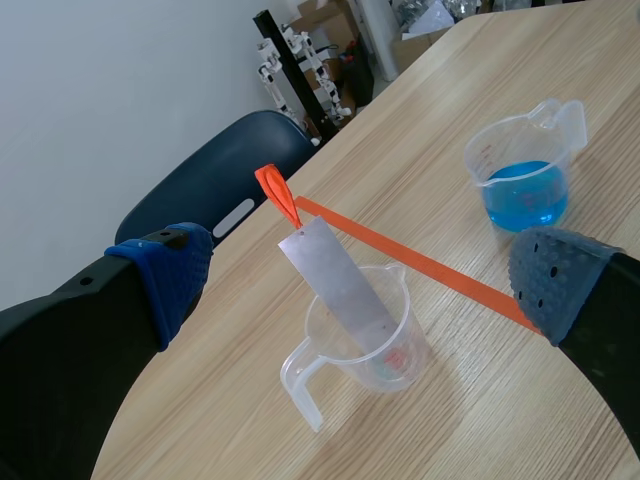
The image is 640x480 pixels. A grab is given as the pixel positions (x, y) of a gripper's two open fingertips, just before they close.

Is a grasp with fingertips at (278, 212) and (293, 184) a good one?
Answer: Yes

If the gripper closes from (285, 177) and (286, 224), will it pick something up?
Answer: Yes

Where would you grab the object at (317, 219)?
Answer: [[268, 248], [293, 175]]

